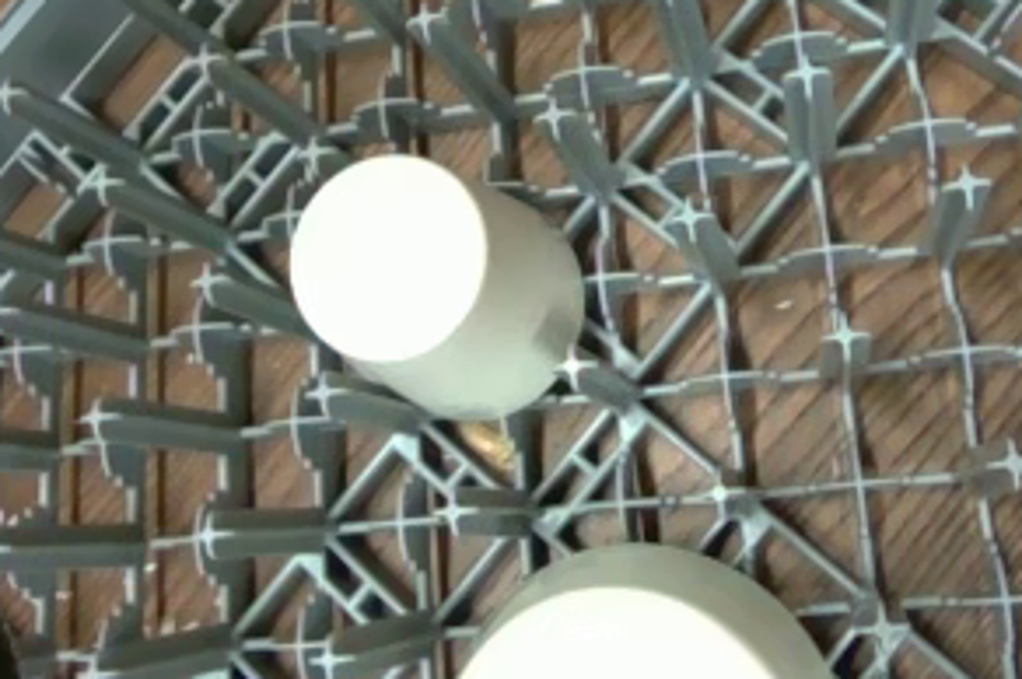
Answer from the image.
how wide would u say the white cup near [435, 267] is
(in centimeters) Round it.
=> roughly 6 cm
